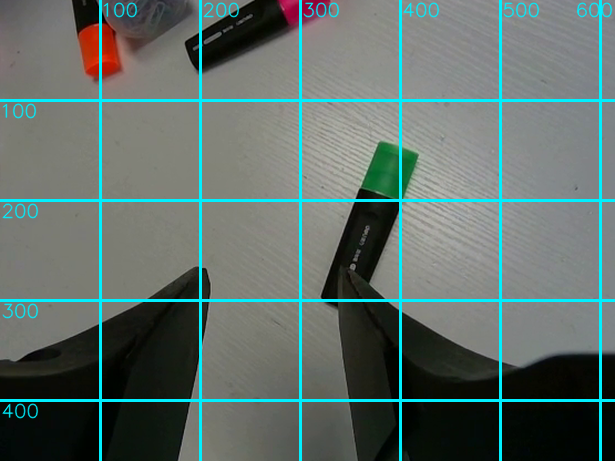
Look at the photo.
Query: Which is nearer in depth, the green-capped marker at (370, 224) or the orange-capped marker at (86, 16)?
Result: the green-capped marker
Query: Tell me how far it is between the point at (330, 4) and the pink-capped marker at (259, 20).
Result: 5.1 cm
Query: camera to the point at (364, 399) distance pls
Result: 10.1 cm
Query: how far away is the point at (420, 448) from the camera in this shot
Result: 6.2 cm
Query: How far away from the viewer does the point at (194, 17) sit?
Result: 31.8 cm
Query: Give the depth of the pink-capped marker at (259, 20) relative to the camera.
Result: 29.0 cm
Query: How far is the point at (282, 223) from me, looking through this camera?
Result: 28.8 cm
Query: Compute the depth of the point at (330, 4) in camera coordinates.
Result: 30.0 cm
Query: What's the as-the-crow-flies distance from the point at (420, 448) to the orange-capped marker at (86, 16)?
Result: 36.7 cm
